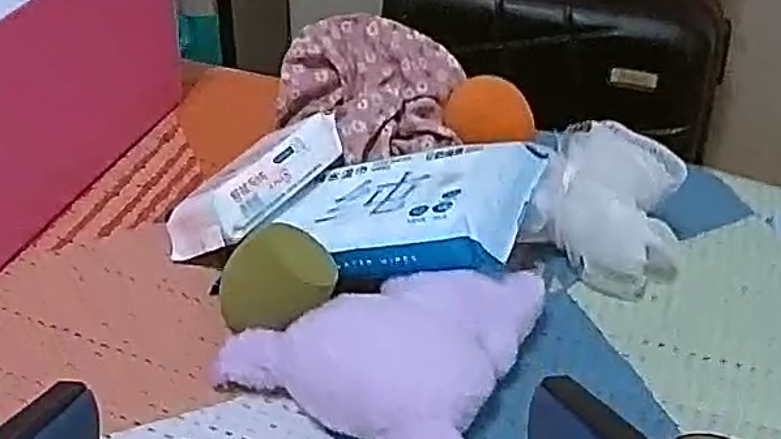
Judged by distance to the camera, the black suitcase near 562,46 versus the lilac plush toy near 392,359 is farther.
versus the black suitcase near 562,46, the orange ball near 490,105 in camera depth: closer
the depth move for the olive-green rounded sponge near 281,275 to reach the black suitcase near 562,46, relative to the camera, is farther
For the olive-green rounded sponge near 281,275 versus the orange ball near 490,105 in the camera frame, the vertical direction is down.
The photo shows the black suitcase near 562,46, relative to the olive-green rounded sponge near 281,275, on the right.
